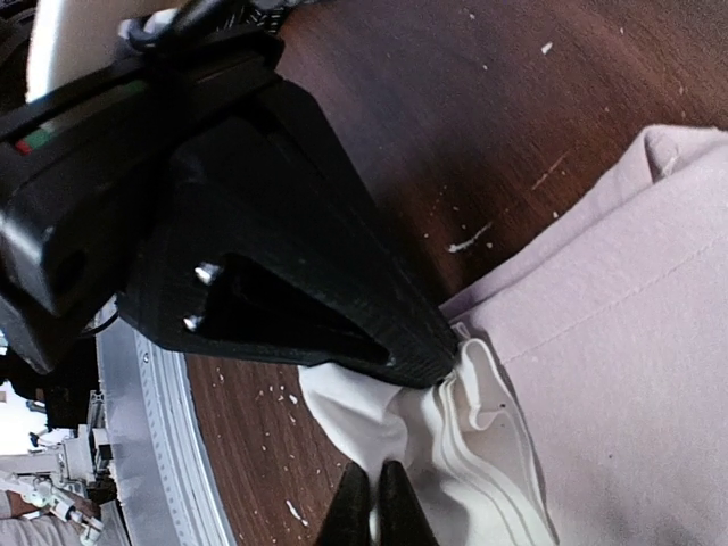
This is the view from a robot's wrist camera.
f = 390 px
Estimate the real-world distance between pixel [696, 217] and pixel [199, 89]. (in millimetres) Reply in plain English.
The straight-line distance between pixel [696, 217] and pixel [199, 89] is 105 mm.
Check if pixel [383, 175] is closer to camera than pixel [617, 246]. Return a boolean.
False
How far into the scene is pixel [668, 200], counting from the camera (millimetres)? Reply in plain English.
Pixel [668, 200] sits 65 mm from the camera.
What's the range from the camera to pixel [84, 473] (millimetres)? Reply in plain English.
The estimated depth of pixel [84, 473] from the camera is 676 mm.
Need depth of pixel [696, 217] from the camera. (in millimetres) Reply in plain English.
From the viewpoint of this photo, pixel [696, 217] is 61 mm away.
